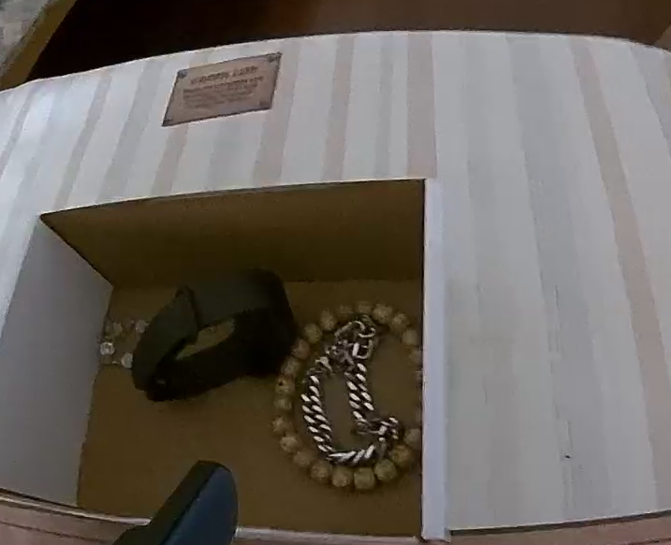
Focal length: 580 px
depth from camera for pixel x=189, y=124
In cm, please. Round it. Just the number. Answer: 34
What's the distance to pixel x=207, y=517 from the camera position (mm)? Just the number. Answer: 96
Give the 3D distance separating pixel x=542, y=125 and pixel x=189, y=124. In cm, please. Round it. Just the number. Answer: 21
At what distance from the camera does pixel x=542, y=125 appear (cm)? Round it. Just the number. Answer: 28
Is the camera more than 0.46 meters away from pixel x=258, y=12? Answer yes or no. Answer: yes
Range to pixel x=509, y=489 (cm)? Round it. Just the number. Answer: 21
